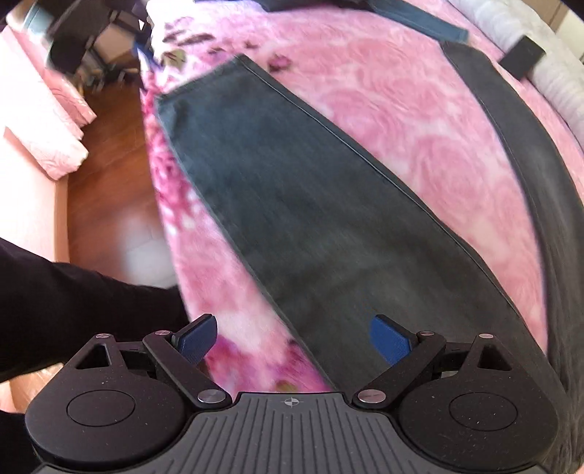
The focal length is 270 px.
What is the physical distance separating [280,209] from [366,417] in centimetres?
20.5

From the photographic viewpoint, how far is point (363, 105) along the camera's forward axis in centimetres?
29.2

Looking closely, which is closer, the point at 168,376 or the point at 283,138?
the point at 168,376

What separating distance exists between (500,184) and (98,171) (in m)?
1.39

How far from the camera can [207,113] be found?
28.0 centimetres

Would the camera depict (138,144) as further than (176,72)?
Yes

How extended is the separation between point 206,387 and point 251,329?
156 millimetres

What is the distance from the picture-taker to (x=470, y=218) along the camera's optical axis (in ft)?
0.82

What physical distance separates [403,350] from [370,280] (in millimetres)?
127

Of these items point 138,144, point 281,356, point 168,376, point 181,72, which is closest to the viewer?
point 168,376

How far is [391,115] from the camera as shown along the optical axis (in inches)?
11.39

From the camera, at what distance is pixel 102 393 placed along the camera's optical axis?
5.0 centimetres

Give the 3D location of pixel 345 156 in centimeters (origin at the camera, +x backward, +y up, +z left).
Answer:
(-25.7, 9.7, -5.8)

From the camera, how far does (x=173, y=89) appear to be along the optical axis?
301mm

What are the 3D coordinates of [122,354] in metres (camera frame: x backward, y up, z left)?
(-0.075, -0.034, 0.055)

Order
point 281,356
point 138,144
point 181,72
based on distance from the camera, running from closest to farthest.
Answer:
point 281,356, point 181,72, point 138,144

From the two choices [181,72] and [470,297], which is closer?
[470,297]

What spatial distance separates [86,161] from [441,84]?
1423 mm

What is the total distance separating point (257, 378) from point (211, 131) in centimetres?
25.0

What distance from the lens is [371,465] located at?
37 mm

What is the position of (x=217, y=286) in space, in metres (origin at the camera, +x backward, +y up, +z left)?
(-0.226, -0.027, 0.059)

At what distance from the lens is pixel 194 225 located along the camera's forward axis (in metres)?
0.24

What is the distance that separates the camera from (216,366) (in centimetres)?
20.7
